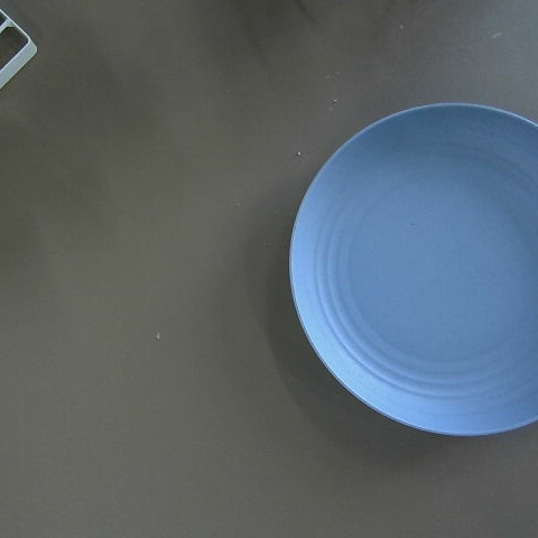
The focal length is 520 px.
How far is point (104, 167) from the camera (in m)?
0.401
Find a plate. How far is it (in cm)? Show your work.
Pixel: (446, 270)
Edge pixels: (428, 105), (428, 430)
Span in the image = 430 − 105 = 325 px
Actual span ≈ 22.3 cm
Distance from the camera = focal length × actual span ÷ span in the image = 520 × 22.3 ÷ 325 = 35.7 cm
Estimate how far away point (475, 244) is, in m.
0.378
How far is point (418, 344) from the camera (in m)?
0.372
